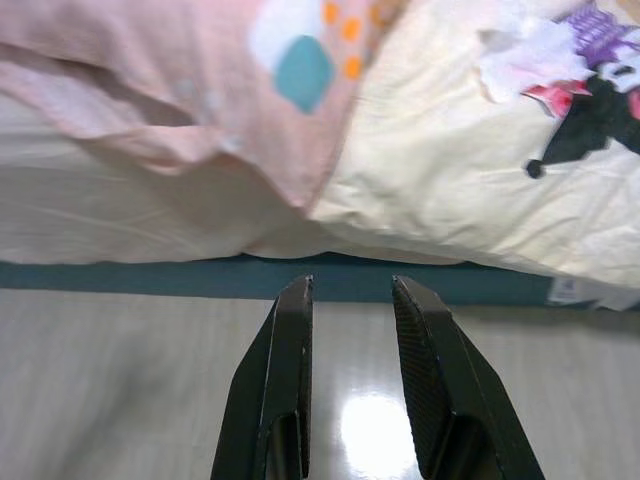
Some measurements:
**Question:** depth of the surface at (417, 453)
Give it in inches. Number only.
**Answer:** 3

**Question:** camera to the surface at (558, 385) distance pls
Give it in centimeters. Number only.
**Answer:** 68

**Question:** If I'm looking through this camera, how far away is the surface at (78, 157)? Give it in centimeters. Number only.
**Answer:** 42

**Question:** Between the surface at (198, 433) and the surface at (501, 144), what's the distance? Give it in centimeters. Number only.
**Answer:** 62

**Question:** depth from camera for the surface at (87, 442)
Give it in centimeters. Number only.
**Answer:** 66

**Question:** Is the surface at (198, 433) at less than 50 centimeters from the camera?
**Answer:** No

